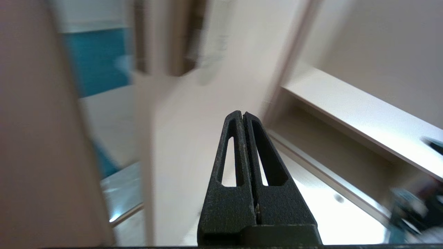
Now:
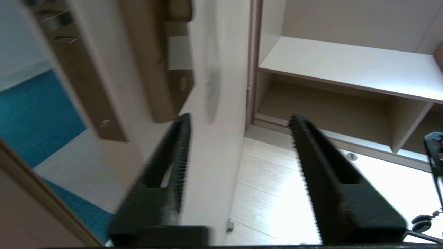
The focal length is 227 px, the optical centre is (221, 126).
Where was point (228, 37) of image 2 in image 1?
[256, 48]
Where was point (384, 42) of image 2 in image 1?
[411, 107]
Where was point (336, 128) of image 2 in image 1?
[336, 169]
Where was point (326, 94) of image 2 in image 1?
[340, 136]
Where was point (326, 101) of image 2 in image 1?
[337, 142]
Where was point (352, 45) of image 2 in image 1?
[380, 100]
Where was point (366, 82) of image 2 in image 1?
[374, 135]
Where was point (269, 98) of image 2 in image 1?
[285, 119]
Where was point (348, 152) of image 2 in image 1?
[337, 193]
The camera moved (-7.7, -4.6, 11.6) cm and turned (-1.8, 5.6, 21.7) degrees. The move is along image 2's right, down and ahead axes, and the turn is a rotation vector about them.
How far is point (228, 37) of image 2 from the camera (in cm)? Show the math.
Same point in image 1: (256, 48)
Lens distortion: small
Without the rotation = (256, 48) rotated by (1.8, -5.6, -21.7) degrees = (202, 37)
Parallax in x = 202 − 228 = -26 px
Pixels from centre = 202 − 221 = -19 px
Depth = (focal length × move right − pixels from centre × move ahead) ÷ parallax = (227 × (-7.7) − (-19) × 11.6) ÷ (-26) = (-1747.9 − (-220.4)) ÷ (-26) = -1527.5 ÷ (-26) = 58.8 cm
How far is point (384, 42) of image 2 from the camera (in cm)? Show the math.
Same point in image 1: (411, 107)
Lens distortion: small
Without the rotation = (411, 107) rotated by (1.8, -5.6, -21.7) degrees = (358, 41)
Parallax in x = 358 − 384 = -26 px
Pixels from centre = 358 − 221 = 137 px
Depth = (focal length × move right − pixels from centre × move ahead) ÷ parallax = (227 × (-7.7) − 137 × 11.6) ÷ (-26) = (-1747.9 − 1589.2) ÷ (-26) = -3337.1 ÷ (-26) = 128.3 cm
